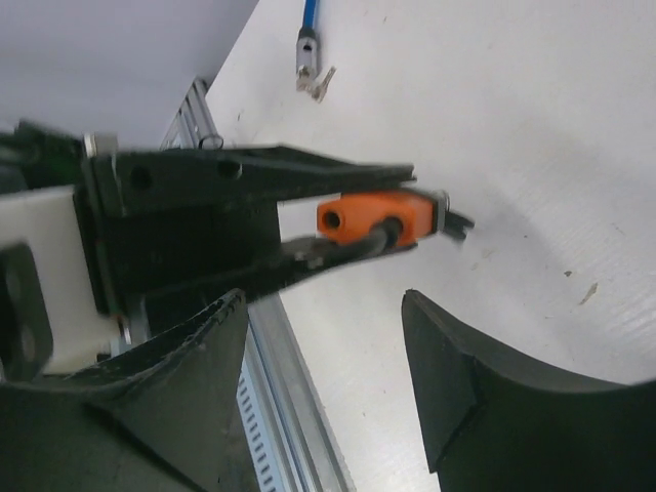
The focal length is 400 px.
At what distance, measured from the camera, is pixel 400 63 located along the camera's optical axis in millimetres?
372

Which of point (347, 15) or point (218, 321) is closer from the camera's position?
point (218, 321)

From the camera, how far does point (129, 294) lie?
0.144m

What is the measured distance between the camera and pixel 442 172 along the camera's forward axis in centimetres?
31.8

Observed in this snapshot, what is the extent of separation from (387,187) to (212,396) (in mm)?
109

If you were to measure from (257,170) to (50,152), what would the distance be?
0.516ft

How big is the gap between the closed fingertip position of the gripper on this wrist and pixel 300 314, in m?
0.266

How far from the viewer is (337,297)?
37.6cm

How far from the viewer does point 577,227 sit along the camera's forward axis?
0.242 m

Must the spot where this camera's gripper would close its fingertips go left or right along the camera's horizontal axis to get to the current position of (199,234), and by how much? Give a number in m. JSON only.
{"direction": "left", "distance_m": 0.054}

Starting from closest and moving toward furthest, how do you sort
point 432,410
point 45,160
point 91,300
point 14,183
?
point 432,410
point 91,300
point 14,183
point 45,160

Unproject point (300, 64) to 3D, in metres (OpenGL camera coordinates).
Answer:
(-0.033, 0.210, -0.452)

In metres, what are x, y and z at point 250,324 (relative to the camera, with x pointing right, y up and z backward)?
(-0.093, -0.089, -0.473)

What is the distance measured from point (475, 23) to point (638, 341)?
0.858 ft

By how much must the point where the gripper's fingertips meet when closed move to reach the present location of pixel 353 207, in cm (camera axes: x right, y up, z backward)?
(1.1, 3.4, -0.5)

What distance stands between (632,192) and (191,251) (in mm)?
240

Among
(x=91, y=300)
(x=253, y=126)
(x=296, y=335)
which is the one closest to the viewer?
(x=91, y=300)

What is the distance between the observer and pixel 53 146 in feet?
0.767

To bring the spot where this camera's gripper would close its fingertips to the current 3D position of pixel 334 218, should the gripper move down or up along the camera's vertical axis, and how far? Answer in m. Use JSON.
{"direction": "up", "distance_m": 0.030}

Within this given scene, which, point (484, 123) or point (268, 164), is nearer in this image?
point (268, 164)

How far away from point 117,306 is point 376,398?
238 mm

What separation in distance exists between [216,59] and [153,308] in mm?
703

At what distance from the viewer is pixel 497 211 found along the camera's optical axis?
0.280 meters

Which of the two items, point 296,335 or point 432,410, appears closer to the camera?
point 432,410

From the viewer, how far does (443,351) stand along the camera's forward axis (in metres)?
0.093

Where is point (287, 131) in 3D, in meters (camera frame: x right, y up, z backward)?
(-0.051, 0.143, -0.486)

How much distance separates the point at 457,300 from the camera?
0.290 meters
